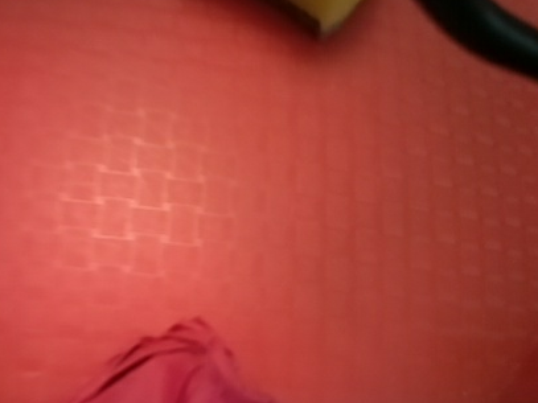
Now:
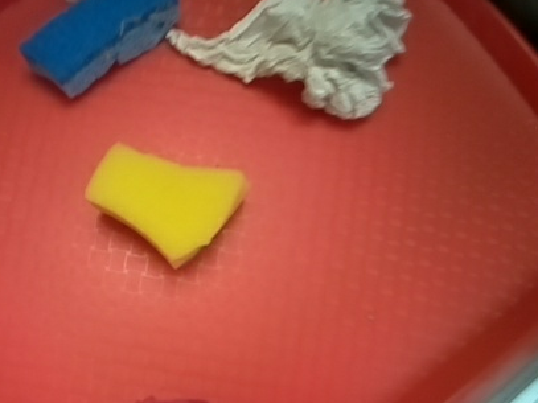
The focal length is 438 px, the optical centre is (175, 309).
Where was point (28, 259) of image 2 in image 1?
[66, 27]
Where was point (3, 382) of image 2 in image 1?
[32, 235]
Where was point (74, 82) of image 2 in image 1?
out of view
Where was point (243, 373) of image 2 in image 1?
[431, 200]
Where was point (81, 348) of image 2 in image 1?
[172, 167]
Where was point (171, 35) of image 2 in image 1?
out of view
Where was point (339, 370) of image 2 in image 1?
out of view
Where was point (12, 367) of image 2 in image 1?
[48, 208]
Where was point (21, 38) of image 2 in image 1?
out of view
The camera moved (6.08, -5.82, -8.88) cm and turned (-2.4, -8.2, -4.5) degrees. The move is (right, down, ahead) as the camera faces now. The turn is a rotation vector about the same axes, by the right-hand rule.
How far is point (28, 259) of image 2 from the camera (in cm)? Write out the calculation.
Match in image 1: (66, 27)
Lens distortion: too large to triangulate
Estimated depth ≈ 20.0 cm
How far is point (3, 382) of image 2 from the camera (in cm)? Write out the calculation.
Match in image 1: (32, 235)
Lens distortion: small
Without the rotation = (32, 235) rotated by (2.4, 8.2, 4.5) degrees = (104, 211)
Shift in y = 211 − 382 = -171 px
Pixels from centre = 211 − 309 = -98 px
Depth = (focal length × move down − pixels from centre × move ahead) / shift = (438 × (-5.82) − (-98) × (-8.88)) / (-171) = (-2549.16 − 870.24) / (-171) = -3419.4 / (-171) = 20.0 cm
